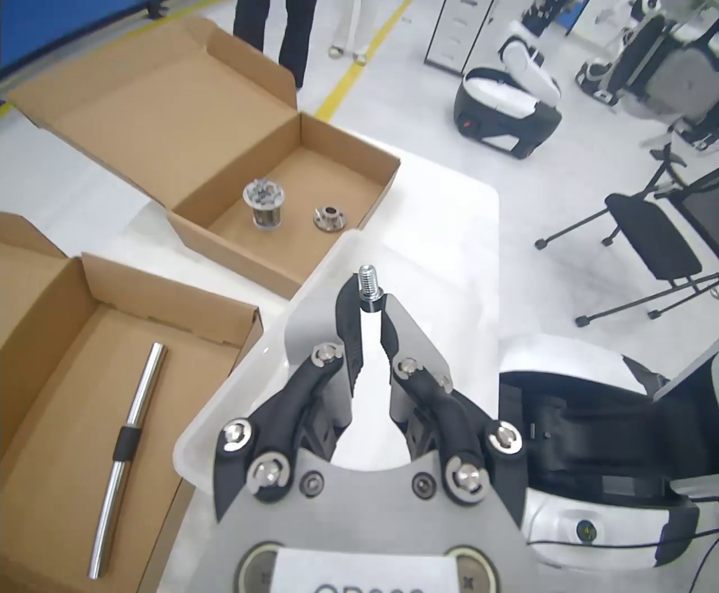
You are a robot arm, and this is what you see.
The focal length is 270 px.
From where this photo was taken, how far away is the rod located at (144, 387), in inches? The depth is 11.3 in.
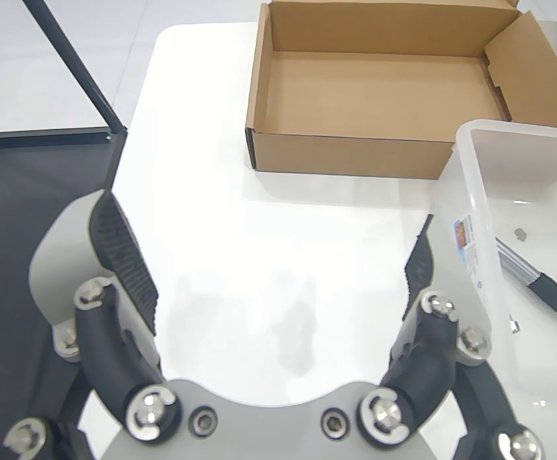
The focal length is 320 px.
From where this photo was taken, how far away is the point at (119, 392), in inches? The depth is 2.7 in.
